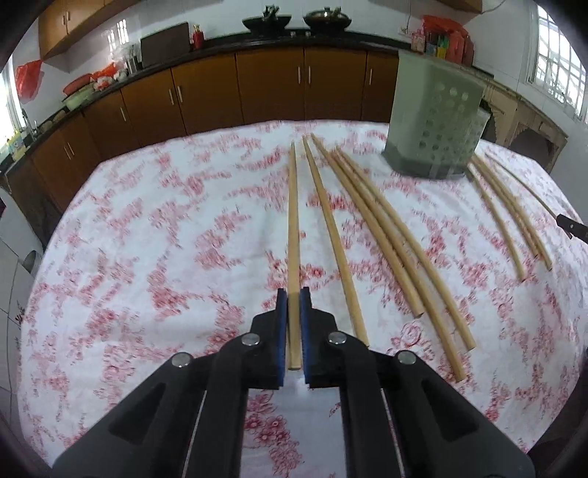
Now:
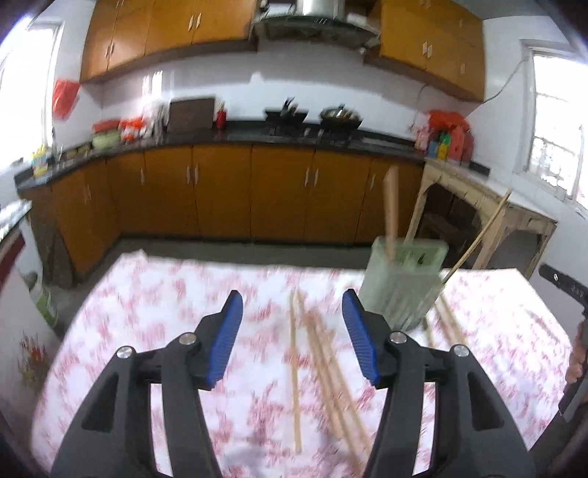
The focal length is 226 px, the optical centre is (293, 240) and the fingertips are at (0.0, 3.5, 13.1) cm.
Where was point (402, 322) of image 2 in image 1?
[447, 164]
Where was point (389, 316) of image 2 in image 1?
[431, 153]
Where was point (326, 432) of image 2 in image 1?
[398, 305]
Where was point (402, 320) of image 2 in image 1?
[447, 161]
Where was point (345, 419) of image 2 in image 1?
[420, 281]
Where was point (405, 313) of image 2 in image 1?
[449, 152]
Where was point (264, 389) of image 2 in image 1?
[288, 242]
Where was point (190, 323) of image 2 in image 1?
[175, 186]
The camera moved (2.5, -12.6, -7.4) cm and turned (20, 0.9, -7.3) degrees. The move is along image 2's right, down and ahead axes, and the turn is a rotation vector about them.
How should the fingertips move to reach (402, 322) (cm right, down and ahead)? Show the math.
Match in image 1: (447, 164)
Lens distortion: too large to triangulate
Depth ≈ 31.3 cm
Right of the camera ≈ 17.3 cm
Down from the camera ≈ 13.1 cm
From the fingertips = (right, down, depth) - fingertips = (17.3, 13.1, 31.3) - (0.0, 3.5, 13.1) = (17.3, 9.6, 18.2) cm
Between the fingers? no
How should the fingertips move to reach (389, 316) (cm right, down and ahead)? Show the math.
Match in image 1: (431, 153)
Lens distortion: too large to triangulate
Depth ≈ 30.2 cm
Right of the camera ≈ 14.3 cm
Down from the camera ≈ 11.4 cm
From the fingertips = (right, down, depth) - fingertips = (14.3, 11.4, 30.2) - (0.0, 3.5, 13.1) = (14.3, 7.9, 17.1) cm
Between the fingers? no
